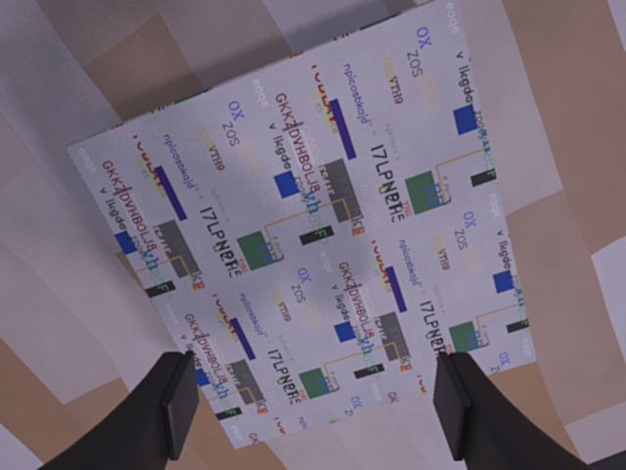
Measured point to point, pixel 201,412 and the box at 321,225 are 153 millimetres apart.
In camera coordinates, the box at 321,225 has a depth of 164 millimetres.
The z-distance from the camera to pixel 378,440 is 259 millimetres.
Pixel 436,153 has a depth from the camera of 155 millimetres.
